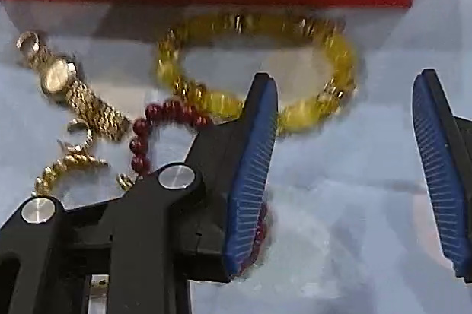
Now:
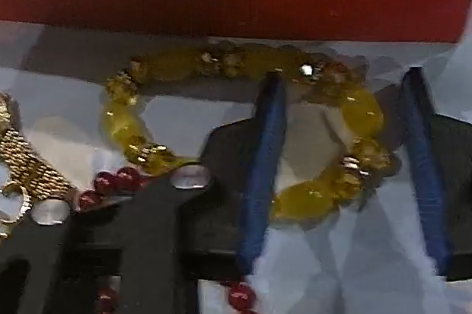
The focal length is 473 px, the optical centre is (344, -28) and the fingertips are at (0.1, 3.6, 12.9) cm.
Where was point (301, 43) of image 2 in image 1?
[297, 8]
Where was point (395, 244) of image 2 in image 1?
[366, 148]
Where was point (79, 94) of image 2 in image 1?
[132, 52]
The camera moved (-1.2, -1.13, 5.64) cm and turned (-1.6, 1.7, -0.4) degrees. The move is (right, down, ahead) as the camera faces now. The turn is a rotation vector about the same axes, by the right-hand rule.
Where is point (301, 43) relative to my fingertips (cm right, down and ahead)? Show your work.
Same point in image 1: (297, 8)
Lens distortion: small
With the camera's turn undone = (297, 8) rotated by (1.6, -1.7, 0.4) degrees = (283, -6)
Disparity in y = -6 - 43 = -49 px
Pixels from centre = -6 - (-28) = 22 px
Depth = (focal length × move down - pixels from centre × move ahead) / disparity = (473 × (-1.13) - 22 × 5.64) / (-49) = (-534.49 - 124.08) / (-49) = -658.57 / (-49) = 13.4 cm
Right of the camera = (x - centre x) × depth / focal length = (301 - 344) × 13.4 / 473 = -1.2 cm
Down from the camera = (y - centre y) × depth / focal length = (43 - (-28)) × 13.4 / 473 = 2.0 cm
Offset = (right, down, depth) - fingertips = (-1.2, 2.0, 13.4) - (0.1, 3.6, 12.9) = (-1.3, -1.6, 0.5) cm
Would the fingertips close on that exact spot? maybe
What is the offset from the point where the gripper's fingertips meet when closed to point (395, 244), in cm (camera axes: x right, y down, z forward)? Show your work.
Same point in image 1: (366, 148)
Lens distortion: too large to triangulate
Estimated depth ≈ 10.4 cm
Right of the camera ≈ 1.3 cm
Down from the camera ≈ 6.8 cm
Offset = (right, down, depth) - fingertips = (1.3, 6.8, 10.4) - (0.1, 3.6, 12.9) = (1.2, 3.2, -2.5) cm
Would the fingertips close on that exact spot? no
